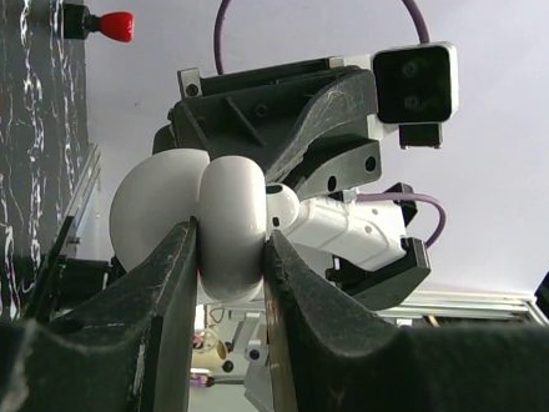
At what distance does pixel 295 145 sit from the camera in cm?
19.4

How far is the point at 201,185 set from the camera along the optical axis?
13.8 cm

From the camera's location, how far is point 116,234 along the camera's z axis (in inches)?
6.01

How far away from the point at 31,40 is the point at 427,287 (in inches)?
35.15

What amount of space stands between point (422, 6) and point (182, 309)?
2.352ft

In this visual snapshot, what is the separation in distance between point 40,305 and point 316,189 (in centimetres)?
40.9

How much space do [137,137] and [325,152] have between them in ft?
2.023

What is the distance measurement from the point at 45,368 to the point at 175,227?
0.316 ft

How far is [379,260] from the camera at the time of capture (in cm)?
47.0

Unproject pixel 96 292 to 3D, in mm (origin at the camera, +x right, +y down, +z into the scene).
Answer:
(-209, 102, 567)

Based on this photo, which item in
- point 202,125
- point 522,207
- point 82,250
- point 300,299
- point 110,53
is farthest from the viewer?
point 522,207

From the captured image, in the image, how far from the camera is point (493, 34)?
0.744 meters

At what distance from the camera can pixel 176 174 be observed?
14.9 centimetres

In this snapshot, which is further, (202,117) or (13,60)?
(13,60)

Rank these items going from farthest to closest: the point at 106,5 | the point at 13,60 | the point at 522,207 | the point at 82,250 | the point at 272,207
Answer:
the point at 522,207
the point at 82,250
the point at 106,5
the point at 13,60
the point at 272,207

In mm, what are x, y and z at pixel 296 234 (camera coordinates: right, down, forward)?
(18, 24, 433)

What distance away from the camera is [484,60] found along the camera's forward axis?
0.769 m

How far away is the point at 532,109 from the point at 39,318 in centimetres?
80.0

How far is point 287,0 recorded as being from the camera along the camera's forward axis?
27.03 inches

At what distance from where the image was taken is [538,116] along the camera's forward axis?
2.762ft

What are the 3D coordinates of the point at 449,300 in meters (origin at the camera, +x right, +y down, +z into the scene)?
(0.358, 0.192, 1.049)

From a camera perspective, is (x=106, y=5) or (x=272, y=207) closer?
(x=272, y=207)

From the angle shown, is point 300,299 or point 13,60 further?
point 13,60
